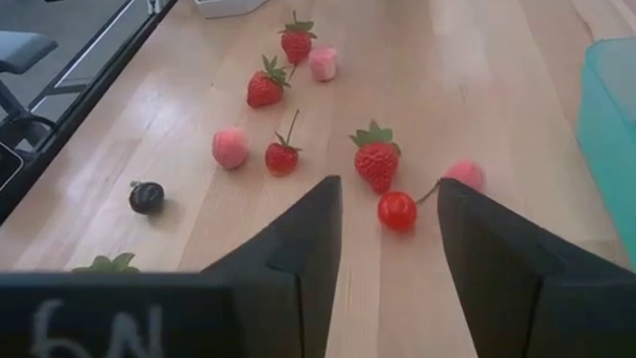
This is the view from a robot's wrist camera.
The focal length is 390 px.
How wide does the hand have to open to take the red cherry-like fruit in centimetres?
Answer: 2.4 cm
